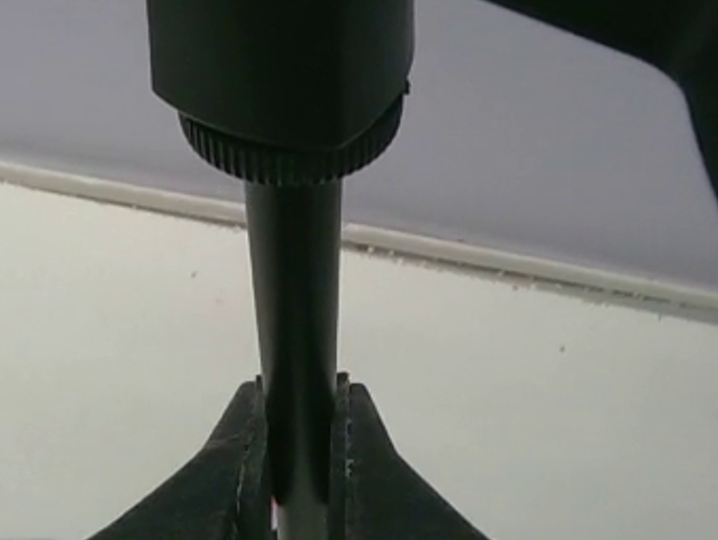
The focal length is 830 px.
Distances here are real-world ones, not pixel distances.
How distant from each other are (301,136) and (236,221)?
1.271 ft

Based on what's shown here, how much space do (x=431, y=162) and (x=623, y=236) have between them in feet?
0.40

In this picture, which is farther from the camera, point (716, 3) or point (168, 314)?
point (168, 314)

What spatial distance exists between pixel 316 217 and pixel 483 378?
0.34 meters

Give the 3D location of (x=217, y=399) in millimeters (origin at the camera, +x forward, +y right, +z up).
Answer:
(400, -69, -63)

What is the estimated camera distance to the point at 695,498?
0.41 meters

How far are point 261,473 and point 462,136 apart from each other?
34.7 centimetres

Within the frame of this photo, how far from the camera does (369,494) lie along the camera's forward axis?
0.09 meters

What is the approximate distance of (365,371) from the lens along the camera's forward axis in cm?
42.3

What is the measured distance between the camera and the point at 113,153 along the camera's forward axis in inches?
18.60

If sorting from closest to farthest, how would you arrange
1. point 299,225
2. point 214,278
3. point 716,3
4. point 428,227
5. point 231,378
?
point 716,3 → point 299,225 → point 231,378 → point 214,278 → point 428,227

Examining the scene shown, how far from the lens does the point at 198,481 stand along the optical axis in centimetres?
9.7

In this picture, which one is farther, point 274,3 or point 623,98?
point 623,98

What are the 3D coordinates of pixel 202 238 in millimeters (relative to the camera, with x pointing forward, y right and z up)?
(461, -87, 17)

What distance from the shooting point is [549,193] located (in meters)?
0.46

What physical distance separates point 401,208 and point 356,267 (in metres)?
0.05

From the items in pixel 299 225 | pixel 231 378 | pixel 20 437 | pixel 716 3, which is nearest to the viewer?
pixel 716 3

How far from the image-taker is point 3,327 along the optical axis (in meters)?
0.41

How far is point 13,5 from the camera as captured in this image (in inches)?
15.93

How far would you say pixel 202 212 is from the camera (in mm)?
473

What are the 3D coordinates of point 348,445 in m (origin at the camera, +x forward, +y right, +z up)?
(0.110, -0.001, -0.023)

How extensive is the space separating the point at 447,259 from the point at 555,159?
0.279ft
